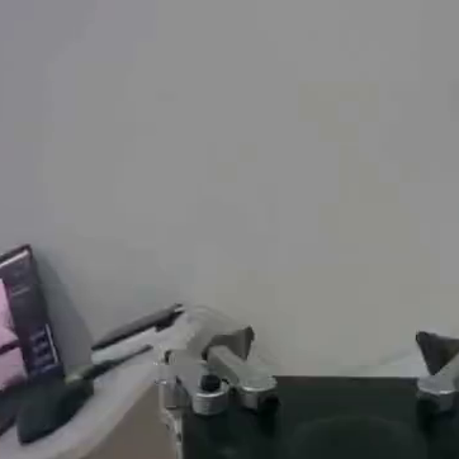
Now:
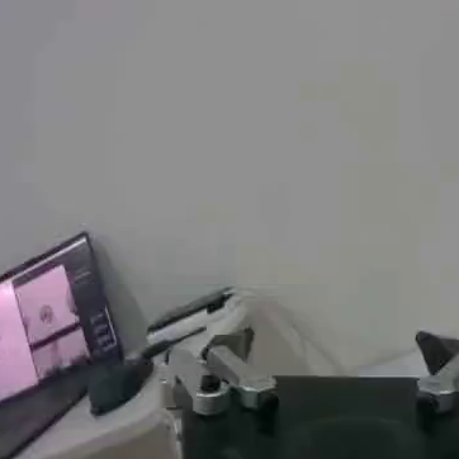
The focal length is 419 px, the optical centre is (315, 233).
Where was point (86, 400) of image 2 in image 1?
[15, 427]
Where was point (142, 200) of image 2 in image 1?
[90, 213]
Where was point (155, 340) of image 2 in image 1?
[98, 360]
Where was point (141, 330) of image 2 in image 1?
[84, 349]
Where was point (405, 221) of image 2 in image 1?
[358, 239]
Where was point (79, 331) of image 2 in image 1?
[16, 350]
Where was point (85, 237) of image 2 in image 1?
[28, 250]
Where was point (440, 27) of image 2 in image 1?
[394, 51]
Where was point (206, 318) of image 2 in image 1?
[153, 337]
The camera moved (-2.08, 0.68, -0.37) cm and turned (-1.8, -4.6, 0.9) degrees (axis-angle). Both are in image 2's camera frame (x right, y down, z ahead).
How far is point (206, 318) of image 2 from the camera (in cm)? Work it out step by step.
In image 1: (153, 337)
Lens distortion: small
Corrected for the turn = (153, 337) rotated by (1.8, 4.6, -0.9) degrees = (193, 323)
Disparity in x = 193 - 206 = -13 px
Pixels from centre = 193 - 315 = -122 px
Depth = (focal length · move right - pixels from centre · move ahead) / disparity = (419 · (-2.08) - (-122) · (-0.37)) / (-13) = (-871.52 - 45.14) / (-13) = -916.66 / (-13) = 70.5 cm
